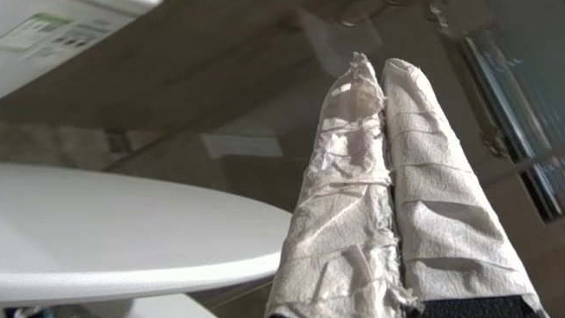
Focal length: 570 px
**Is pixel x=536, y=265 farther from the camera than pixel x=95, y=16, or is it the other way around?**
pixel x=536, y=265

**Find the distance between pixel x=168, y=61 and the camera. A rough figure will do.**
1323 millimeters

**Estimate depth: pixel x=56, y=38. A rough figure will do.**
593 millimeters

**What's the 3D distance pixel x=95, y=16 to pixel x=168, y=61? A rough figure will do.**
742 millimeters

